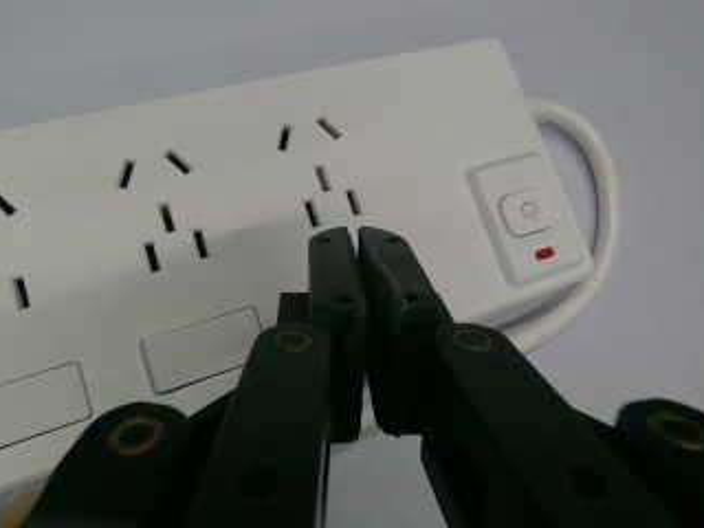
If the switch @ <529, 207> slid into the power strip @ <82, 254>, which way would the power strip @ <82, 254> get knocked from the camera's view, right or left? left
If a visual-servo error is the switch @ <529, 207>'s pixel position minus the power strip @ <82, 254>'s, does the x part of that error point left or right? right
